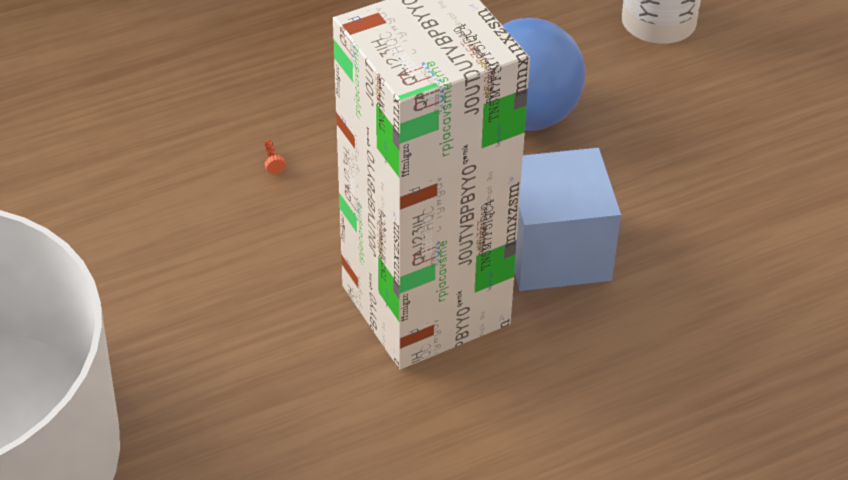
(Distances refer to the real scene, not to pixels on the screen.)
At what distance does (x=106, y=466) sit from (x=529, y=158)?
0.932 feet

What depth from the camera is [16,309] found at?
2.943ft

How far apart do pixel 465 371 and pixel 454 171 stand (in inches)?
5.31

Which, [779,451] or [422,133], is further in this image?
[779,451]

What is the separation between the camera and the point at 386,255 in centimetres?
85.6

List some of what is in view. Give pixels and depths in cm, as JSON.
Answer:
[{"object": "block", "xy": [565, 220], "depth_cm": 90.8}, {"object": "box", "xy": [429, 170], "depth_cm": 80.6}]

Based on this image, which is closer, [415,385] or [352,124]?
[352,124]

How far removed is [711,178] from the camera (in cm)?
100.6

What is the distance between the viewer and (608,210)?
0.913m

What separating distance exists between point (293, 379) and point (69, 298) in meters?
0.124

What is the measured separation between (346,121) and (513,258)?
118 millimetres

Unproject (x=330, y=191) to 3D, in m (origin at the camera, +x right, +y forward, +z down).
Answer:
(-0.055, 0.995, -0.028)

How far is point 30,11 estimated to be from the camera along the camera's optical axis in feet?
3.626

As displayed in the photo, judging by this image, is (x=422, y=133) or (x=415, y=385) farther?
(x=415, y=385)

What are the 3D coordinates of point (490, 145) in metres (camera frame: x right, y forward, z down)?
(0.032, 0.816, -0.045)

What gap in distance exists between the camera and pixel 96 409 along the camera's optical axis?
0.803 m

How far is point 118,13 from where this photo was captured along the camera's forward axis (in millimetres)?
1105

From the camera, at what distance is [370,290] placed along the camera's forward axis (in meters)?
0.901
